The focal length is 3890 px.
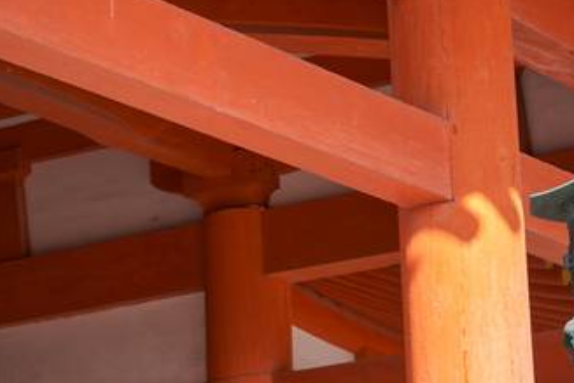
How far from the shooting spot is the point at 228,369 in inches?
512

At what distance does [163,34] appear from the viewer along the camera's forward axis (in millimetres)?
8334

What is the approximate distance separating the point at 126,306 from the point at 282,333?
0.86 m

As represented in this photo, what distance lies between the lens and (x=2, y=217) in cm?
1406

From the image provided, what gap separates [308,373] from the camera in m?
12.7

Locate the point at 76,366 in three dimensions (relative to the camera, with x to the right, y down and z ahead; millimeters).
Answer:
(-746, 619, 13751)

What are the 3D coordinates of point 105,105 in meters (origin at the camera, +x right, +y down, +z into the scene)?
(-0.59, -0.28, 12.72)

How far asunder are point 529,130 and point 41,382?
1.94 m

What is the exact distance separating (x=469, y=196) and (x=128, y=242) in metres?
4.36

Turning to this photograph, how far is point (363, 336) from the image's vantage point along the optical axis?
597 inches

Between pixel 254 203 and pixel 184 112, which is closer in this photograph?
pixel 184 112

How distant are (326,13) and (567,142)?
1.80 meters

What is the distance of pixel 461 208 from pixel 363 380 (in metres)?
2.96

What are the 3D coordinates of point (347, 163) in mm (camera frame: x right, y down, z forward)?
(141, -66, 9121)

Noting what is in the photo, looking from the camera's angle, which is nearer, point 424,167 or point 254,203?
point 424,167

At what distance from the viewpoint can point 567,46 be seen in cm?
1067

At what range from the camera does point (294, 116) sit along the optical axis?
29.2 ft

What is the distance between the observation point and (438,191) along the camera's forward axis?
9.48m

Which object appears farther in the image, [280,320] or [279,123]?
[280,320]

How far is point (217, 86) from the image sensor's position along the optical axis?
8.55 m

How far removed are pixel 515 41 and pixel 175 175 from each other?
3.11 meters
